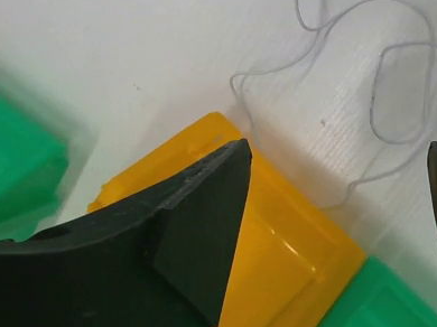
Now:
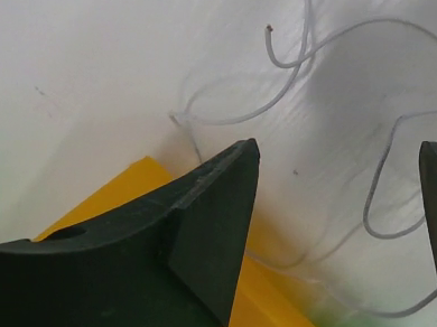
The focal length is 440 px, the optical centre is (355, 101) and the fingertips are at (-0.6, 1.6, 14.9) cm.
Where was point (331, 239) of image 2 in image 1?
[355, 173]
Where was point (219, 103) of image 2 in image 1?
[263, 69]
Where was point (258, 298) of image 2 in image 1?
[294, 200]
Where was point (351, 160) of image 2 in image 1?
[363, 103]
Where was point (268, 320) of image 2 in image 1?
[303, 218]
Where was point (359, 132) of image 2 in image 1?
[366, 79]
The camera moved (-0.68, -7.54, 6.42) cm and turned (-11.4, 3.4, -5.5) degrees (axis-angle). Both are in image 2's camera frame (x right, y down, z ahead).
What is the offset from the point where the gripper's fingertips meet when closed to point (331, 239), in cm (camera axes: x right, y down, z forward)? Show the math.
Same point in image 1: (355, 173)
Lens distortion: small
Without the rotation = (355, 173) rotated by (11.4, -3.4, 5.5) degrees = (326, 83)
Parallax in y = 83 − 239 = -156 px
Pixels from centre = 83 − 101 = -18 px
Depth = (focal length × move down − pixels from centre × move ahead) / parallax = (440 × (-7.54) − (-18) × 6.42) / (-156) = (-3317.6 − (-115.56)) / (-156) = -3202.04 / (-156) = 20.5 cm
Right of the camera = (x − centre x) × depth / focal length = (331 − 355) × 20.5 / 440 = -1.1 cm
Down from the camera = (y − centre y) × depth / focal length = (239 − 101) × 20.5 / 440 = 6.4 cm
Offset = (right, down, depth) − fingertips = (-1.1, 6.4, 20.5) − (-0.6, 1.6, 14.9) = (-0.5, 4.8, 5.6) cm
Would closing now pinch that exact spot? no
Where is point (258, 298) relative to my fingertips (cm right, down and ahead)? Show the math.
Same point in image 1: (294, 200)
Lens distortion: small
Without the rotation = (294, 200) rotated by (11.4, -3.4, 5.5) degrees = (264, 104)
Parallax in y = 104 − 298 = -194 px
Pixels from centre = 104 − 101 = 3 px
Depth = (focal length × move down − pixels from centre × move ahead) / parallax = (440 × (-7.54) − 3 × 6.42) / (-194) = (-3317.6 − 19.26) / (-194) = -3336.86 / (-194) = 17.2 cm
Right of the camera = (x − centre x) × depth / focal length = (258 − 355) × 17.2 / 440 = -3.8 cm
Down from the camera = (y − centre y) × depth / focal length = (298 − 101) × 17.2 / 440 = 7.7 cm
Offset = (right, down, depth) − fingertips = (-3.8, 7.7, 17.2) − (-0.6, 1.6, 14.9) = (-3.2, 6.1, 2.3) cm
Would closing now pinch that exact spot? no
